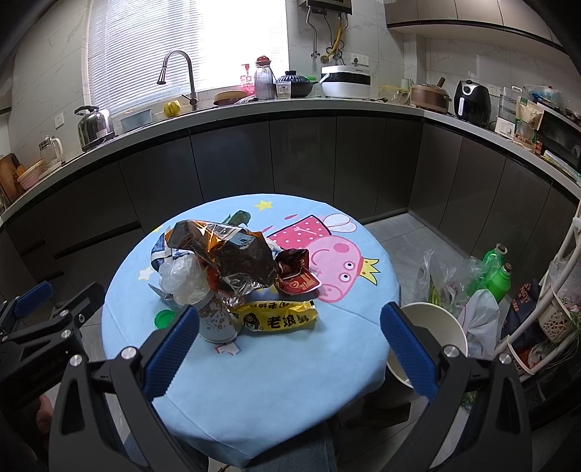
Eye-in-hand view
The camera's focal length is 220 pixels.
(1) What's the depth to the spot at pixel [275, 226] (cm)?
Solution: About 47 centimeters.
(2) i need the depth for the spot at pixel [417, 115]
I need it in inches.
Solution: About 41 inches.
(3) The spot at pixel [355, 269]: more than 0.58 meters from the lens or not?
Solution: No.
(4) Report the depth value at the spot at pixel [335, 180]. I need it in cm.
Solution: About 113 centimeters.
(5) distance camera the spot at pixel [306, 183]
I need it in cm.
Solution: About 108 centimeters.
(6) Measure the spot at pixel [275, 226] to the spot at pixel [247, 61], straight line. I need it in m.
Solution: About 1.24 meters.
